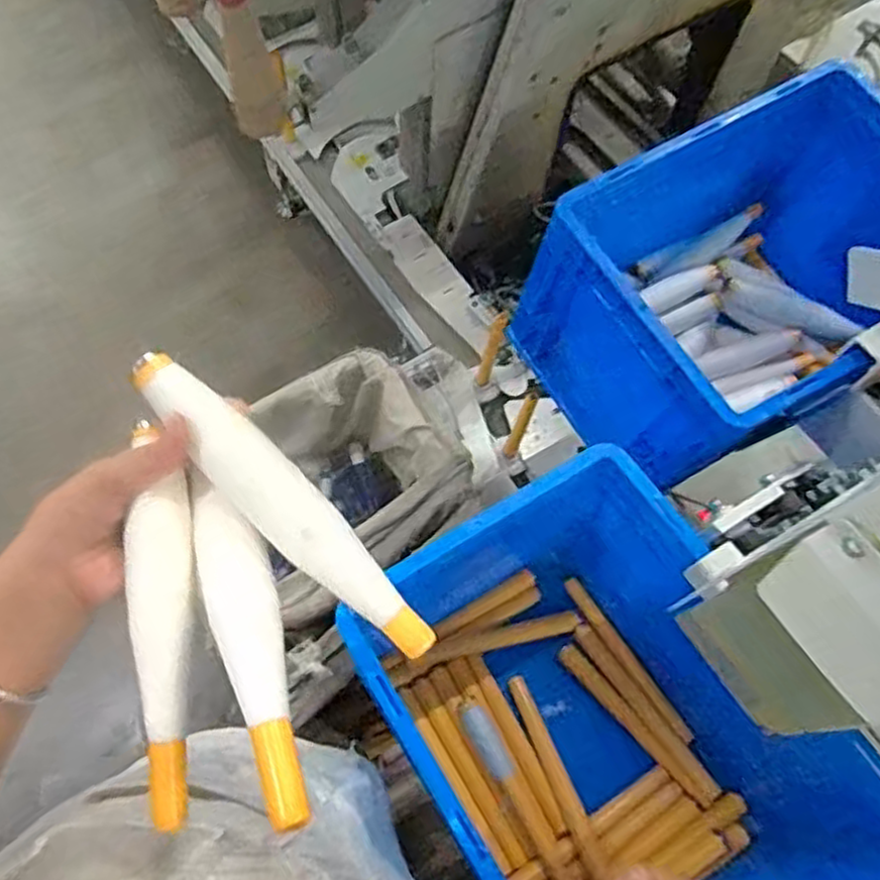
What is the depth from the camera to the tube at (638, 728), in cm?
80.3
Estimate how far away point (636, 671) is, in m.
0.81
